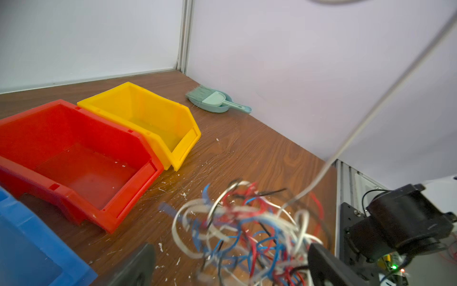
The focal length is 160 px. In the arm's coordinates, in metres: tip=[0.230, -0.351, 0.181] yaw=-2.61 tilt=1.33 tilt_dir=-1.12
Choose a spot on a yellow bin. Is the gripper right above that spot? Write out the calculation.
Yellow bin: at (127, 104)
Going straight down, the gripper lands: below the picture
Gap right in the picture ≈ -0.200 m
Gap up in the picture ≈ 0.301 m
Picture right, in the arm's axes = (cos(yaw), sin(yaw)) = (cos(-2.61), sin(-2.61)) = (-0.862, -0.507)
Picture up, in the arm's axes = (-sin(yaw), cos(yaw)) = (0.507, -0.862)
Move = gap right × picture right + gap up × picture up = -0.200 × (-0.862, -0.507) + 0.301 × (0.507, -0.862) = (0.325, -0.158) m
Target = tip + move = (0.230, -0.351) + (0.325, -0.158) = (0.555, -0.509) m
Length of the move = √(0.325² + (-0.158)²) = 0.361 m
Lined up (within 0.02 m)? 0.361 ≥ 0.02, so no
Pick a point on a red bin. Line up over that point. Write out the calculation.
Red bin: at (73, 159)
Going straight down, the gripper lands: below the picture
Gap right in the picture ≈ -0.232 m
Gap up in the picture ≈ 0.167 m
Picture right, in the arm's axes = (cos(yaw), sin(yaw)) = (cos(-2.61), sin(-2.61)) = (-0.862, -0.507)
Picture up, in the arm's axes = (-sin(yaw), cos(yaw)) = (0.507, -0.862)
Move = gap right × picture right + gap up × picture up = -0.232 × (-0.862, -0.507) + 0.167 × (0.507, -0.862) = (0.285, -0.026) m
Target = tip + move = (0.230, -0.351) + (0.285, -0.026) = (0.515, -0.377) m
Length of the move = √(0.285² + (-0.026)²) = 0.286 m
Lined up to begin with (within 0.02 m)? 0.286 ≥ 0.02, so no
